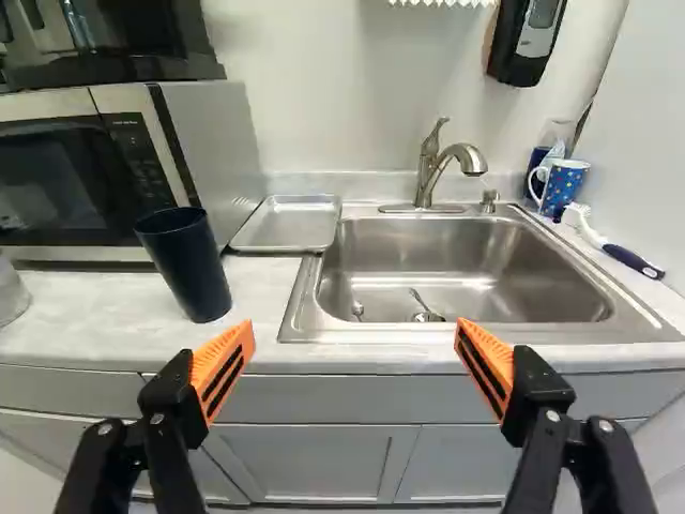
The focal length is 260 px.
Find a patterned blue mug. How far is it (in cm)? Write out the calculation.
Position in the image: (562, 176)
Edge pixels: (543, 166), (574, 199)
Apparent size = √((574 − 543)² + (199 − 166)²) = 45 px
Real size ≈ 12.0 cm
Depth = focal length × real size ÷ apparent size = 260 × 12.0 ÷ 45 = 69.3 cm
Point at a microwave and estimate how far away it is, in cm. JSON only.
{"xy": [96, 157], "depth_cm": 38.9}
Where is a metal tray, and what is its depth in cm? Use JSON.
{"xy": [289, 222], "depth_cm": 71.5}
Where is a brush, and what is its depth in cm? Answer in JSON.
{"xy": [576, 214], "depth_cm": 66.6}
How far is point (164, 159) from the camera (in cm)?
39.0
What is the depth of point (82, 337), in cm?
39.4
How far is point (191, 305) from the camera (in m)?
0.395
